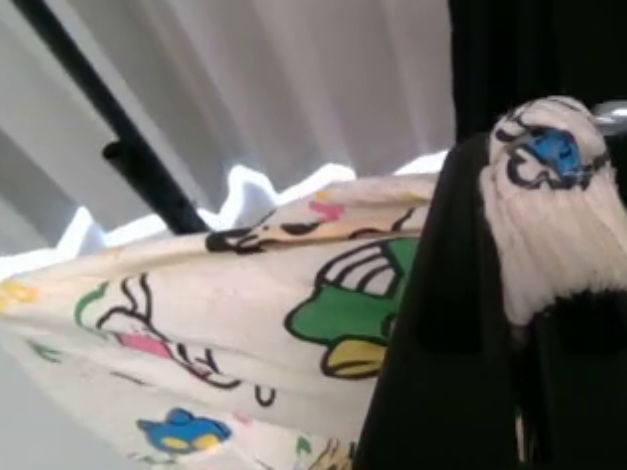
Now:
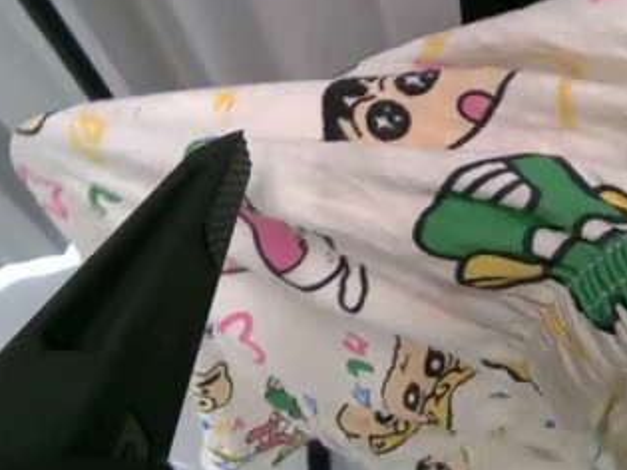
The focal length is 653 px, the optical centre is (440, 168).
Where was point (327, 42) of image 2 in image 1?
[324, 24]
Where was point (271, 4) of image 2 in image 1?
out of view
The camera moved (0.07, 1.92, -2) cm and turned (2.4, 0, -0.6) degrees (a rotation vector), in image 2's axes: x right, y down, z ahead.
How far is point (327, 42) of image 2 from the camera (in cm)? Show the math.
Match in image 1: (324, 24)
Lens distortion: small
With the camera's turn undone = (324, 24) rotated by (-2.4, 0, 0.6) degrees = (326, 51)
Disparity in y = 51 − 42 = 9 px, too small to triangulate
Depth by eye ≈ 117.9 cm
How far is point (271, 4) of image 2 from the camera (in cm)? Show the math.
Match in image 1: out of view, so can't triangulate
Depth by eye ≈ 110.7 cm
